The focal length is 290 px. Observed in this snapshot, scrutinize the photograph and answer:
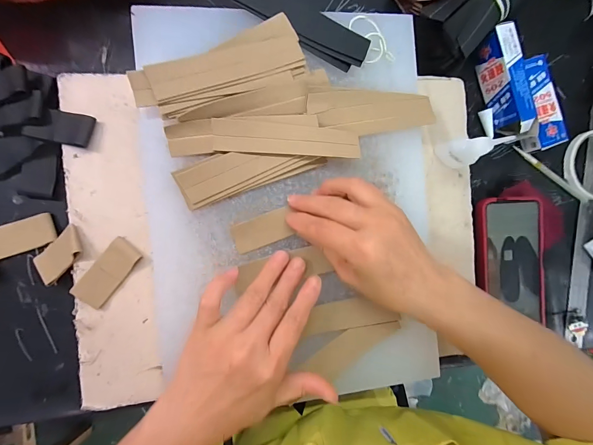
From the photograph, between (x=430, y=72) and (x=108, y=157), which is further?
(x=430, y=72)

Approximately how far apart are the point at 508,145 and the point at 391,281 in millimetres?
276

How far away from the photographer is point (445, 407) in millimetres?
1169

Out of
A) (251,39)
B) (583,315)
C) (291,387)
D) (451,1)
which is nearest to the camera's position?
(291,387)

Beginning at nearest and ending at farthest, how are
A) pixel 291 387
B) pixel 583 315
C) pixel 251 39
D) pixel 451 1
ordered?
pixel 291 387, pixel 251 39, pixel 451 1, pixel 583 315

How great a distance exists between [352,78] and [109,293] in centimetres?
29.4

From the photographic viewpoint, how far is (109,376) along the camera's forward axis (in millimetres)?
258

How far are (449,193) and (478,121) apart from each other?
110mm

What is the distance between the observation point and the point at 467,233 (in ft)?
1.042

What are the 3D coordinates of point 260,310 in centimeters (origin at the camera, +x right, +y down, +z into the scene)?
(-2.9, 6.9, 22.8)

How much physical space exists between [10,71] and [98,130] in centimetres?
8.5

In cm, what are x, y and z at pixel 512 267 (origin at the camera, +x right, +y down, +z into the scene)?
(25.4, 5.3, 34.0)

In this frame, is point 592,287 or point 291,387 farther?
point 592,287

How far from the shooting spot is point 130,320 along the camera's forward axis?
0.261 m

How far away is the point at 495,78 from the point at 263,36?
0.860 feet

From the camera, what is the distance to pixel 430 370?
0.289 meters

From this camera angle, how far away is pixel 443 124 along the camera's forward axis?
307mm

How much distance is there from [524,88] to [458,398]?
1.236 metres

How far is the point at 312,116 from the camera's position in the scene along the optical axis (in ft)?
0.850

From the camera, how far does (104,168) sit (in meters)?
0.258

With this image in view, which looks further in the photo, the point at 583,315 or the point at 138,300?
the point at 583,315

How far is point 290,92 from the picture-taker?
25.2cm

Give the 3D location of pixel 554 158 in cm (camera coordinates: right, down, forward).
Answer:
(33.1, -8.2, 37.0)
